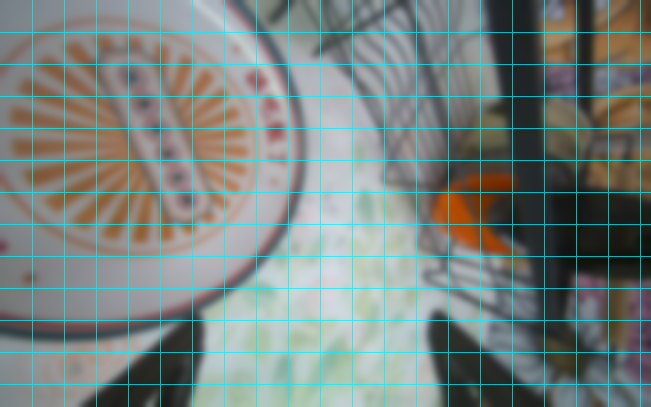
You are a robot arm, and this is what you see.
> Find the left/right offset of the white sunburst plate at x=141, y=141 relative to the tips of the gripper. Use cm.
9.1cm to the left
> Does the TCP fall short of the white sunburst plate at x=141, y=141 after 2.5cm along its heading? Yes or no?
yes
